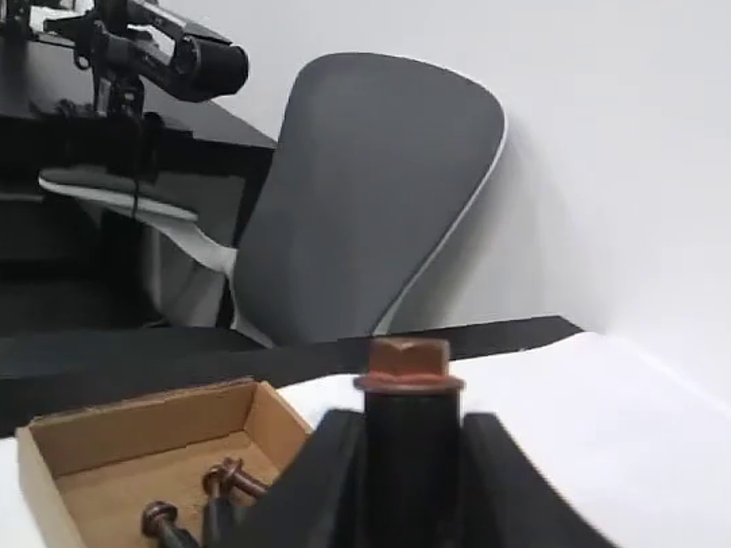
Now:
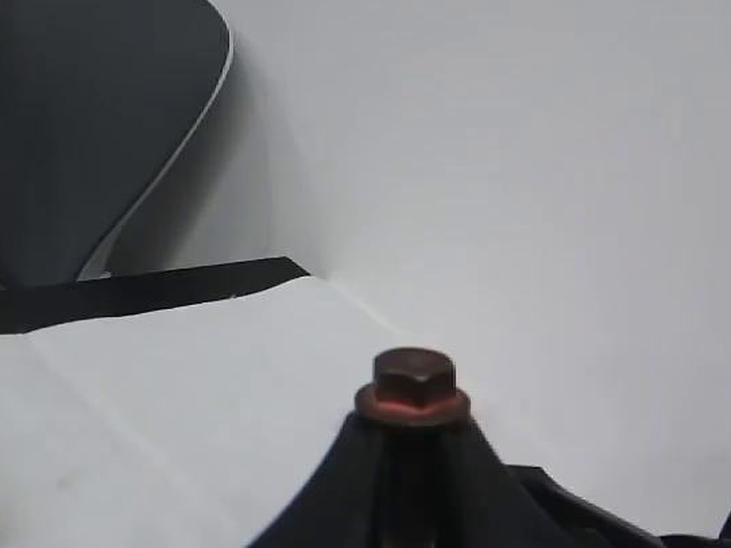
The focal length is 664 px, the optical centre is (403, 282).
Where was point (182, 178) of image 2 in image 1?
[451, 248]
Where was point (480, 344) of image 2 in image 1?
out of view
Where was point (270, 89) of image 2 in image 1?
[540, 157]
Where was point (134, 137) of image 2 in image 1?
[419, 210]
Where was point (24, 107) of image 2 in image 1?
[323, 195]
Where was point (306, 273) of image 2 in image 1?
[581, 329]
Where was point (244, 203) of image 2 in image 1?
[513, 266]
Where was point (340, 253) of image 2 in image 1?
[618, 309]
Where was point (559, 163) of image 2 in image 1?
out of view
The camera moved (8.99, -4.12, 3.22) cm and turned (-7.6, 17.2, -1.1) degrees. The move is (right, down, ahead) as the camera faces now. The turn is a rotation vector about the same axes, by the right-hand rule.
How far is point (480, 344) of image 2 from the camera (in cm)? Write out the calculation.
Same point in image 1: out of view, so can't triangulate
Depth by eye ~ 75.4 cm
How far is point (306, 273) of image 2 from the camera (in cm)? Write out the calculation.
Same point in image 1: (581, 329)
Lens distortion: small
Corrected for the turn = (581, 329) rotated by (7.6, -17.2, 1.1) degrees = (377, 241)
Disparity in x = 377 - 306 = 71 px
Pixels from centre = 377 - 403 = -26 px
Depth = (focal length * move right - pixels from centre * move ahead) / disparity = (664 * 8.99 - (-26) * 3.22) / 71 = (5969.36 - (-83.72)) / 71 = 6053.08 / 71 = 85.3 cm
